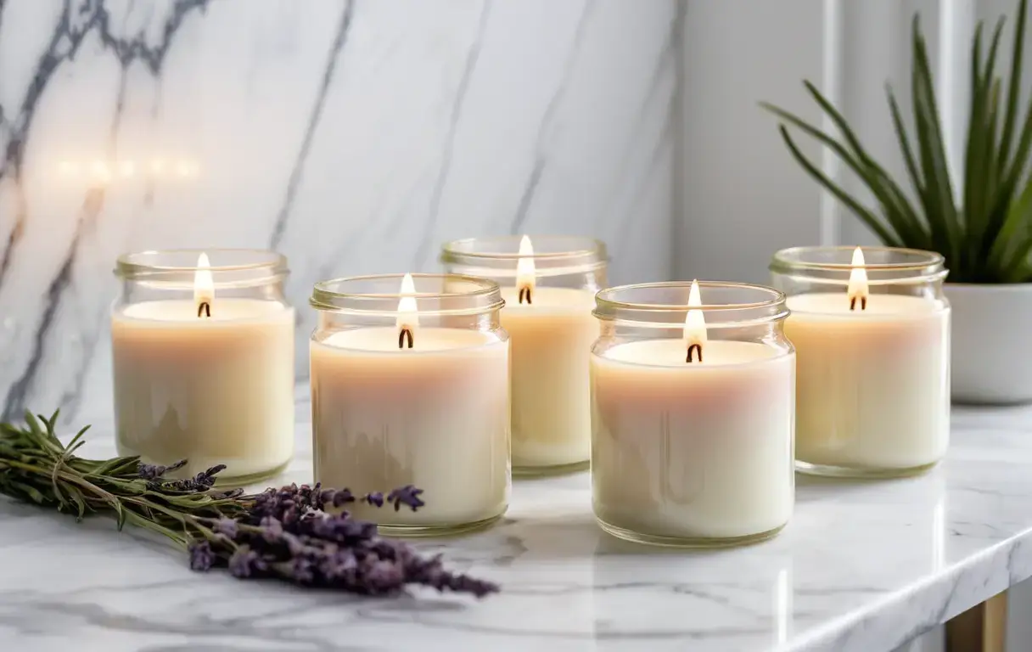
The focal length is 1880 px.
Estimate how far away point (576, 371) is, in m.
0.852
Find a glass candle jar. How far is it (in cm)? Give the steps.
Position in the image: (692, 413)
Edges: (691, 283), (694, 544)
Apparent size = sqrt((694 - 691)^2 + (544 - 283)^2) = 261 px
Real size: about 10.2 cm
Depth = focal length * real size / apparent size = 1880 * 10.2 / 261 = 73.5 cm
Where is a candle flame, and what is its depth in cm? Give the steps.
Position in the image: (694, 324)
Edges: (691, 361), (696, 279)
Apparent size = sqrt((696 - 691)^2 + (361 - 279)^2) = 82 px
Real size: about 3.2 cm
Depth = focal length * real size / apparent size = 1880 * 3.2 / 82 = 73.4 cm
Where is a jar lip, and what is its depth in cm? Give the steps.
Position in the image: (338, 297)
Edges: (313, 293), (501, 293)
Apparent size = 501 - 313 = 188 px
Real size: about 7.7 cm
Depth = focal length * real size / apparent size = 1880 * 7.7 / 188 = 77.0 cm
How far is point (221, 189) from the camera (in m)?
0.969
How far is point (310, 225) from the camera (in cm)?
101.9
